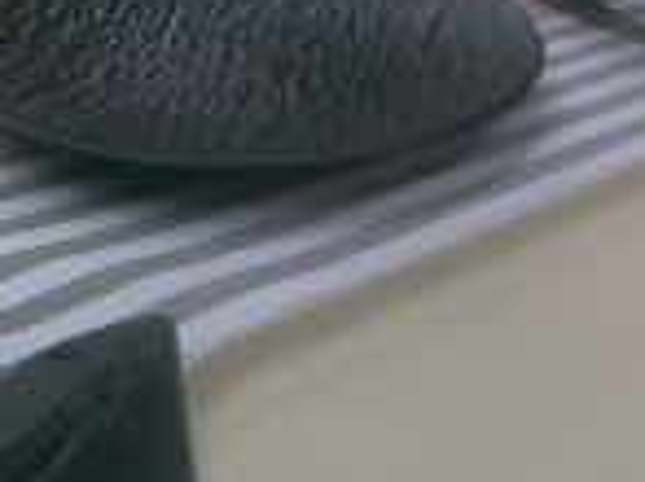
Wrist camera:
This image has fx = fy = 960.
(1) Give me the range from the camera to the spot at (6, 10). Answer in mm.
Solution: 398
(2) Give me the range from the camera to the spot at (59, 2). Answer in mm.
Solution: 413
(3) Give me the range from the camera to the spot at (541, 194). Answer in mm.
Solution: 311
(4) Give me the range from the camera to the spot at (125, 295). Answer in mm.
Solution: 274
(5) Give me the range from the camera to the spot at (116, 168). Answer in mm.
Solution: 335
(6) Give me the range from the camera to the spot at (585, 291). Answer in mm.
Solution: 259
